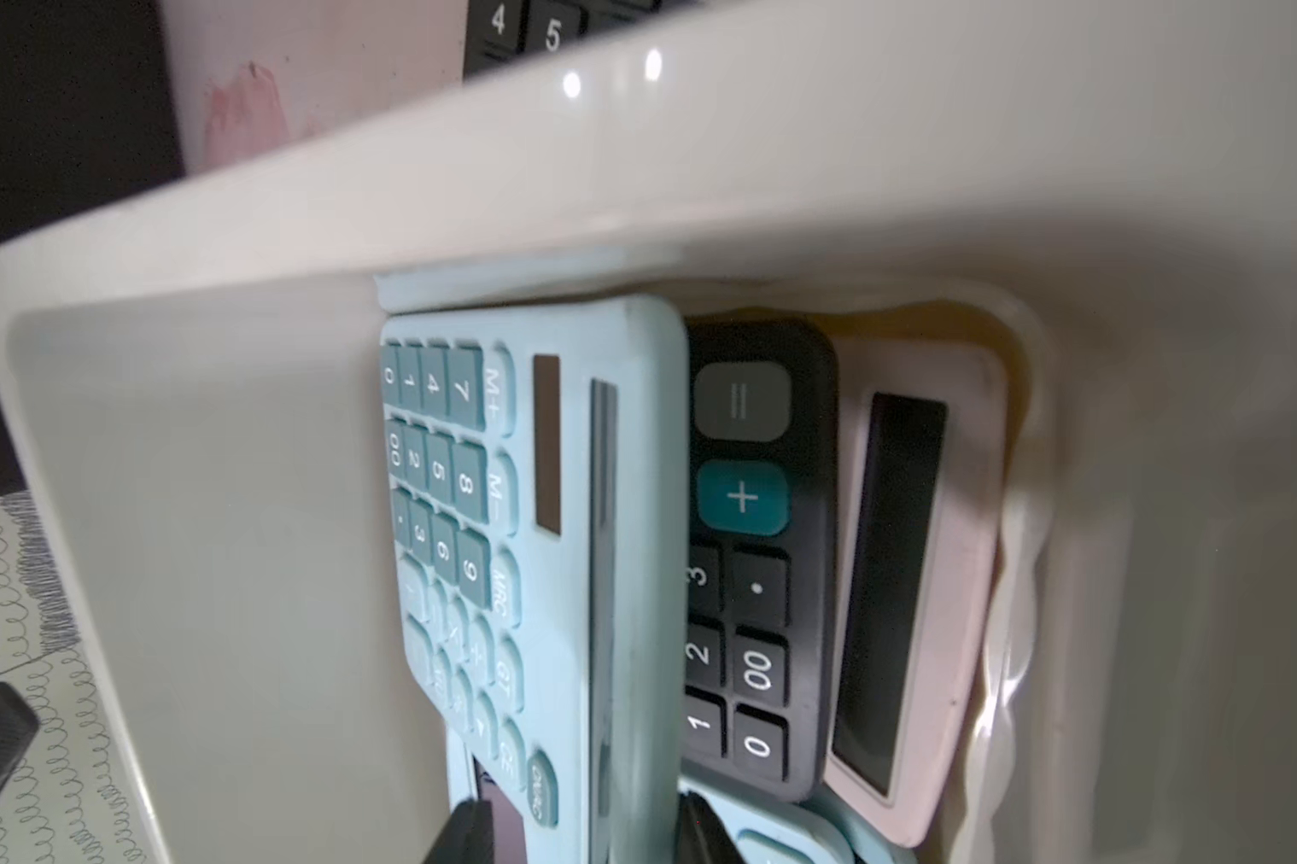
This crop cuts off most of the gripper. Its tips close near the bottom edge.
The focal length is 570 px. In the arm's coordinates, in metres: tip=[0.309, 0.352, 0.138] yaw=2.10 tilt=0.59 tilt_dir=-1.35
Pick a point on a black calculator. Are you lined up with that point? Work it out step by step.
Black calculator: at (756, 569)
Spot straight below the gripper: (727, 630)
Gap right in the image ≈ 0.006 m
Gap up in the image ≈ 0.018 m
Image right, in the arm's axes = (cos(yaw), sin(yaw)) = (cos(2.10), sin(2.10)) = (-0.505, 0.863)
Image up, in the arm's axes = (-sin(yaw), cos(yaw)) = (-0.863, -0.505)
Move = gap right * image right + gap up * image up = 0.006 * (-0.505, 0.863) + 0.018 * (-0.863, -0.505) = (-0.019, -0.004) m
Target = tip + move = (0.309, 0.352) + (-0.019, -0.004) = (0.290, 0.348) m
Distance to move = sqrt((-0.019)^2 + (-0.004)^2) = 0.019 m
Lined up (within 0.02 m)? 0.019 < 0.02, so yes
